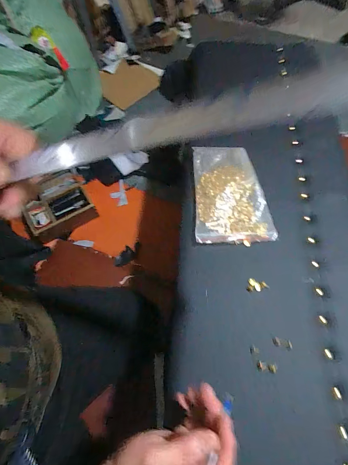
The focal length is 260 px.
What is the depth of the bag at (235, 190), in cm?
49.4
